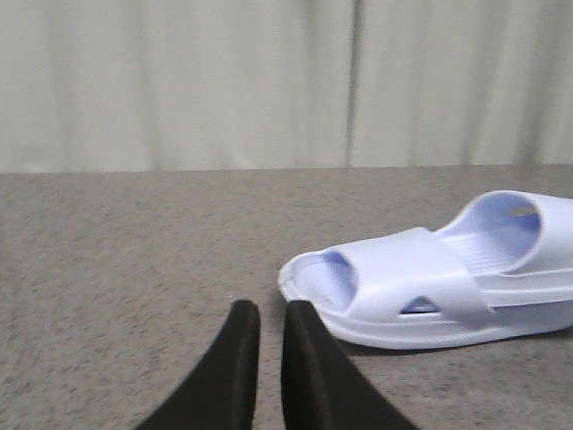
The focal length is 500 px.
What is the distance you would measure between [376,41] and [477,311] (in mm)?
377

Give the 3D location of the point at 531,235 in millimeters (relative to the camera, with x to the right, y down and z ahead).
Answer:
(186, 15, 392)

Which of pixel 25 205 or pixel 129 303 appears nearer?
pixel 129 303

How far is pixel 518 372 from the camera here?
0.350 meters

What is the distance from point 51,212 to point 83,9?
0.212 m

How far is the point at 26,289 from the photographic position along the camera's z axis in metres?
0.383

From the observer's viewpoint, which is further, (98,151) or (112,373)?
(98,151)

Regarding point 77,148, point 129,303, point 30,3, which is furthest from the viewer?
point 77,148

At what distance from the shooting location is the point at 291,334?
0.097m

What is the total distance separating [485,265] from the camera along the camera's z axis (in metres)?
0.386

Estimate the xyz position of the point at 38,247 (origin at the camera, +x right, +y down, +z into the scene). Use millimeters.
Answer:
(-216, 28, 438)

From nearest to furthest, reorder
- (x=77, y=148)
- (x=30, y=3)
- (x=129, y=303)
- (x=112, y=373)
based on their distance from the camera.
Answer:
(x=112, y=373) < (x=129, y=303) < (x=30, y=3) < (x=77, y=148)

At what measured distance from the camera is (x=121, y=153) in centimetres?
59.1

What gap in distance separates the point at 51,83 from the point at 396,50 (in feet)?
1.319

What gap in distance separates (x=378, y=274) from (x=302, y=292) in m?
0.052

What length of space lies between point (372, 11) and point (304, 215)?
25.7cm

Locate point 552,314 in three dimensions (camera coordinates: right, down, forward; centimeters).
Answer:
(19.0, 7.0, 37.3)

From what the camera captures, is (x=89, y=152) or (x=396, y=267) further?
(x=89, y=152)

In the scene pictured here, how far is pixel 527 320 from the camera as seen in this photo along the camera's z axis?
36.7 centimetres

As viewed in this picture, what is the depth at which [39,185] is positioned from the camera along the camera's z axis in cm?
54.6

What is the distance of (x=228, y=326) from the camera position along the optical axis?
0.321ft

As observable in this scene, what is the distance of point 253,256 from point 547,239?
232 mm

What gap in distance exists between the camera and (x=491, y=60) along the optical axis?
67.0 cm
